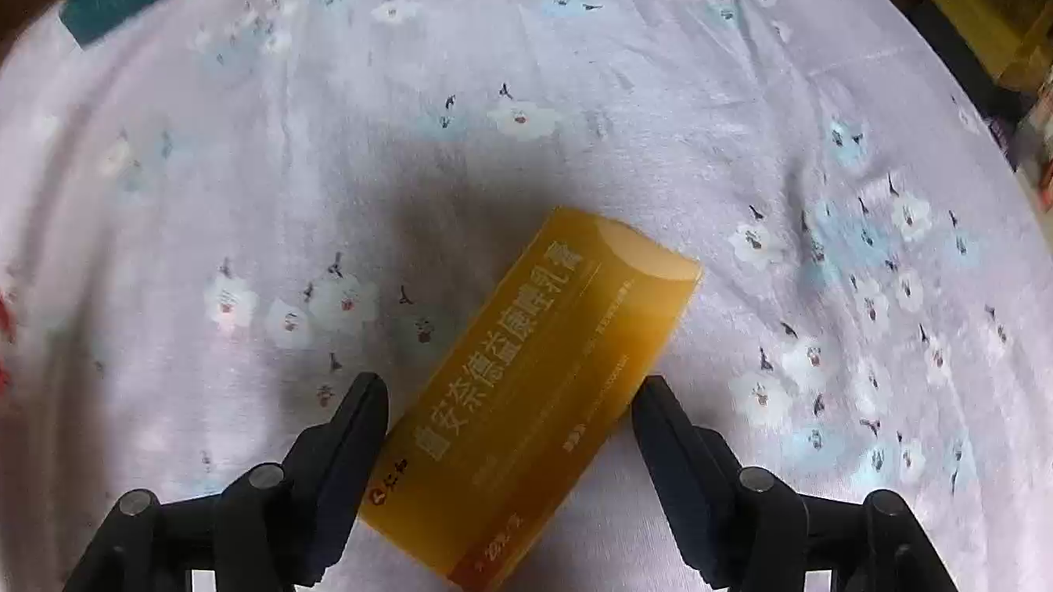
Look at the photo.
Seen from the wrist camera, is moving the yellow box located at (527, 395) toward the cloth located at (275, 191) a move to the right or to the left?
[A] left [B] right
A
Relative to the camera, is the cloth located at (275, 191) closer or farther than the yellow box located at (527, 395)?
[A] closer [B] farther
B
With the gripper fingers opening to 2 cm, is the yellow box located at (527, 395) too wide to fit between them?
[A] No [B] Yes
B
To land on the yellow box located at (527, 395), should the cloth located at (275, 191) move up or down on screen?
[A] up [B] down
B
